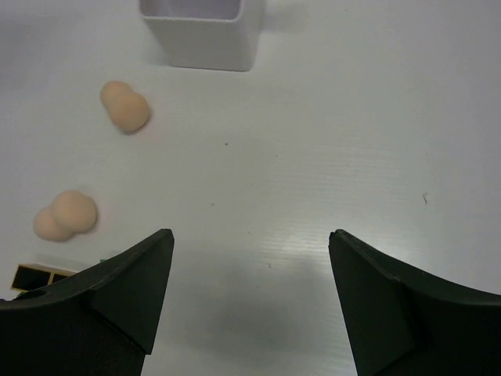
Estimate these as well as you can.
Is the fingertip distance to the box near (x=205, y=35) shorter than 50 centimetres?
yep
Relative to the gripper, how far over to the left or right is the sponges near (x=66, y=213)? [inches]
left by 6.4 inches
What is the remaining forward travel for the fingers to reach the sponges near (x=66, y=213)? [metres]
0.082 metres
